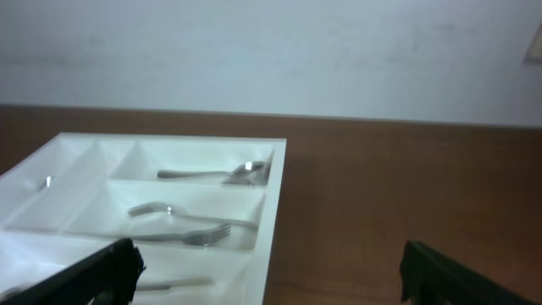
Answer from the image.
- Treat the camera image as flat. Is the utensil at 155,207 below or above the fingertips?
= above
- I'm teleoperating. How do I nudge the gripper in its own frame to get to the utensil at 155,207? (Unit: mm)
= left: 174, down: 179, forward: 270
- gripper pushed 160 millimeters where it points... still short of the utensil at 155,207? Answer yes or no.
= yes
